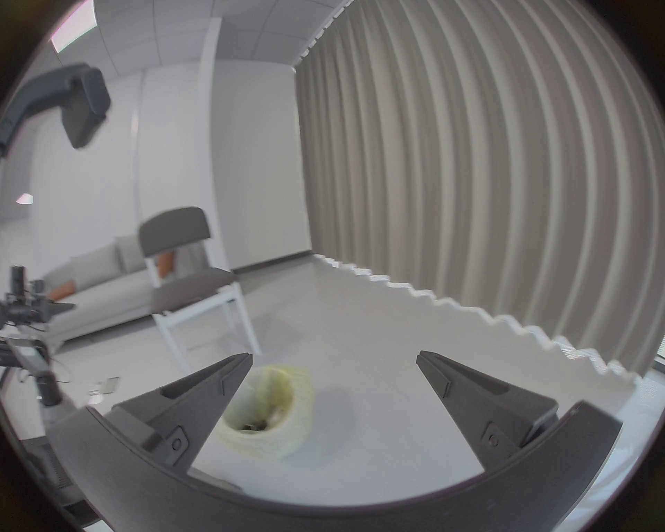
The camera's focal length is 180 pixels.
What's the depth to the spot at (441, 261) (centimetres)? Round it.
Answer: That's 102cm.
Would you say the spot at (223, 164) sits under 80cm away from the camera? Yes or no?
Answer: No.
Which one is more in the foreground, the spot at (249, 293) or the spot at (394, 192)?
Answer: I'd say the spot at (394, 192).
